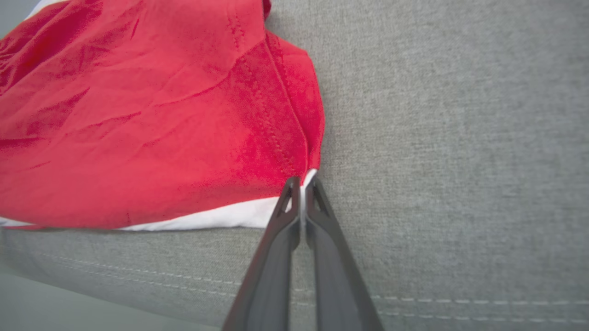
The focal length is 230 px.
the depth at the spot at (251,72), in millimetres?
97 mm.

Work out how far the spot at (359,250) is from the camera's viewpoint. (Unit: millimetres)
88 mm.

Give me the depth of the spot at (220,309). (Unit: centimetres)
11 cm.

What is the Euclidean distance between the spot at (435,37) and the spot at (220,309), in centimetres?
16 cm.

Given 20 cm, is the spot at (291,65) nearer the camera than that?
Yes.

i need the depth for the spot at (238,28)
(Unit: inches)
4 in.

